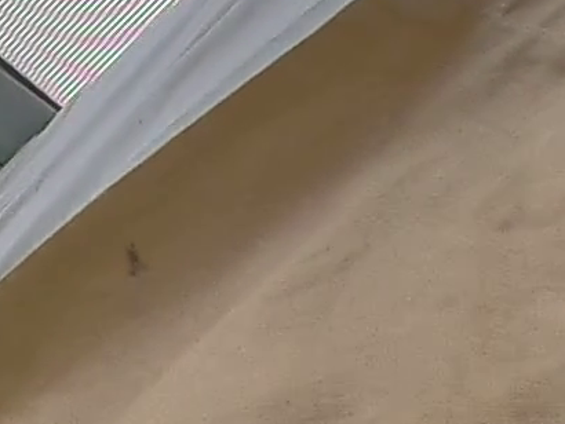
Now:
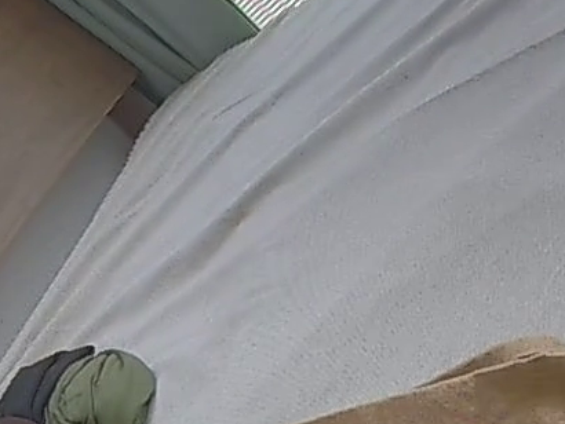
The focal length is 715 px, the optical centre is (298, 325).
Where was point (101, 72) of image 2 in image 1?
out of view
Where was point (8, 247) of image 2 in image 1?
out of view
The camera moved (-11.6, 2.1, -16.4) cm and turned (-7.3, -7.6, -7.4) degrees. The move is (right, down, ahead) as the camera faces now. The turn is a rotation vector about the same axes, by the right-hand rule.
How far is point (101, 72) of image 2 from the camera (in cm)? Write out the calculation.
In image 1: out of view, so can't triangulate
Estimated depth ≈ 136.6 cm
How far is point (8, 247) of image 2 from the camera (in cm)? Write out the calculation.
In image 1: out of view, so can't triangulate
Estimated depth ≈ 113.2 cm
